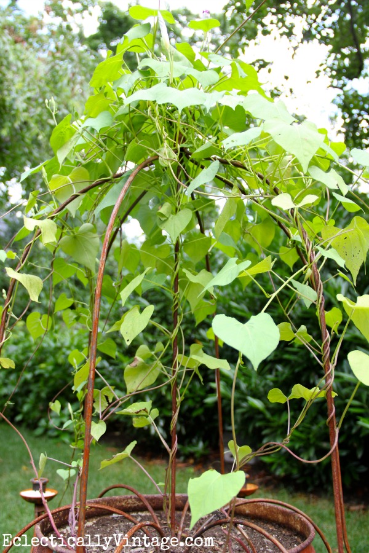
object length the large green leaf at (176, 97):
6 inches
object length the green heart-shaped leaf at (249, 335):
4 inches
